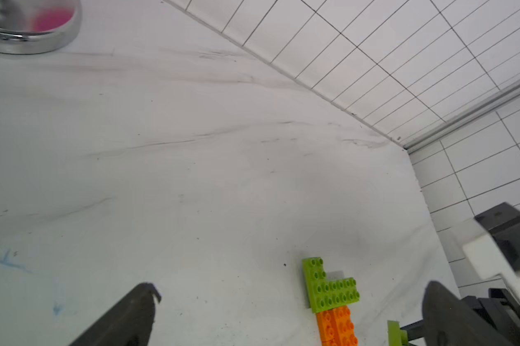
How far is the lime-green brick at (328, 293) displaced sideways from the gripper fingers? Right 73 millimeters.
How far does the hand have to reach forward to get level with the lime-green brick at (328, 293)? 188 millimeters.
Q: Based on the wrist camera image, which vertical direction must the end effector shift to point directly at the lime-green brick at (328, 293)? Down.
